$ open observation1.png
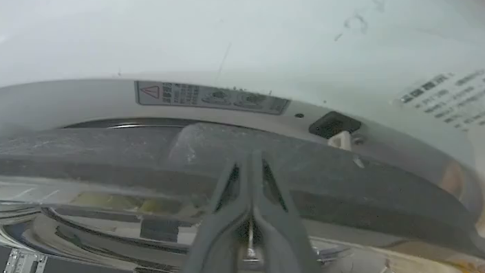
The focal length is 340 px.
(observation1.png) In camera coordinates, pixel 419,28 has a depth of 99mm.
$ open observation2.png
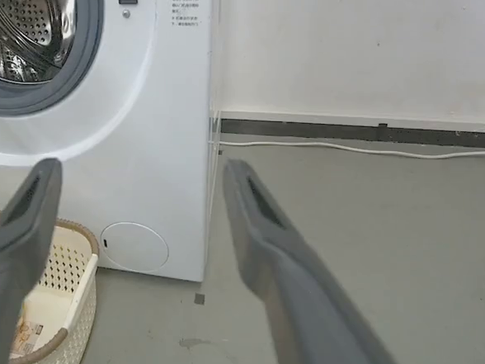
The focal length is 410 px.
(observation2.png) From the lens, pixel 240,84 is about 1037mm away.
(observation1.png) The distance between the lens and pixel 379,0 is 91mm.
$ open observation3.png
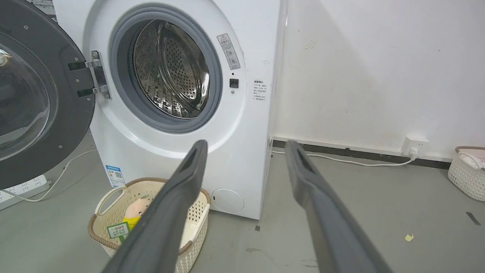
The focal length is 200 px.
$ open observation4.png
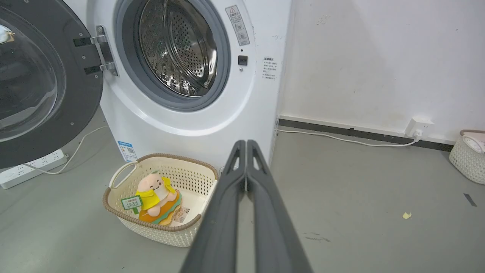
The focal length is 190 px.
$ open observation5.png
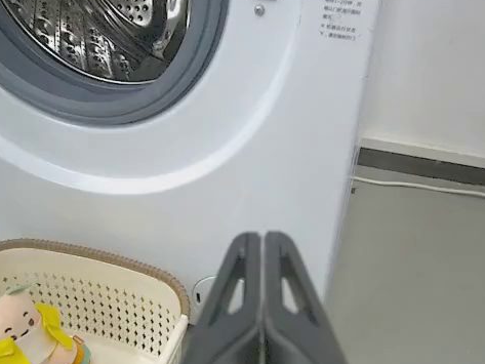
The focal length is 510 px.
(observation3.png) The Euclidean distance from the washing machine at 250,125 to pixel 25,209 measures 939mm.
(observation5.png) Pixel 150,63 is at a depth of 551mm.
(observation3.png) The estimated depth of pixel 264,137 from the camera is 508mm.
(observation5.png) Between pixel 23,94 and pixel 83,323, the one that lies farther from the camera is pixel 83,323.
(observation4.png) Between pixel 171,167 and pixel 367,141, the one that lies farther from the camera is pixel 367,141.
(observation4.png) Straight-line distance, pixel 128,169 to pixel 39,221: 323mm.
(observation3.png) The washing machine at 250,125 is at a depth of 501mm.
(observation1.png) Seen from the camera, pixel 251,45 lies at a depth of 110mm.
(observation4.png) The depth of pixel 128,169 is 791mm.
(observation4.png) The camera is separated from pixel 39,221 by 591mm.
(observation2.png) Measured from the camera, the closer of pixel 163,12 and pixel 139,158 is pixel 163,12.
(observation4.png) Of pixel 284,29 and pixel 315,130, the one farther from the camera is pixel 315,130.
